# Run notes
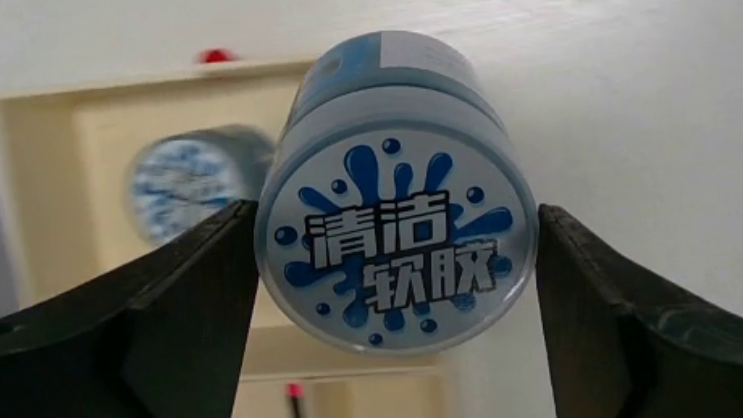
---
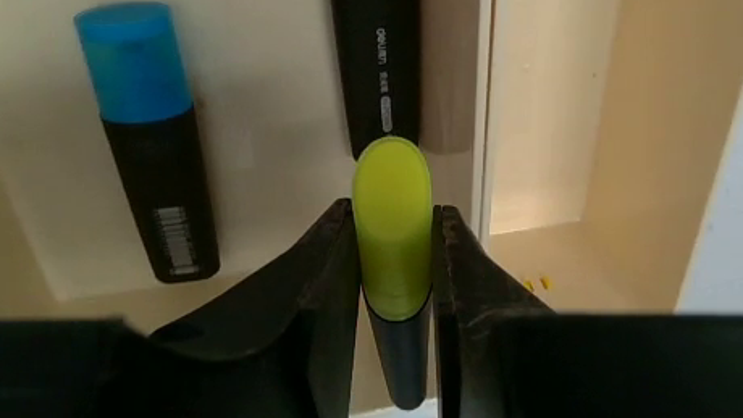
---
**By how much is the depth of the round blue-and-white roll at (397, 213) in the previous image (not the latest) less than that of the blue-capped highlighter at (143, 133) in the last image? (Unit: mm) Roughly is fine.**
52 mm

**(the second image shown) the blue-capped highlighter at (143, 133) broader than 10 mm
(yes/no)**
yes

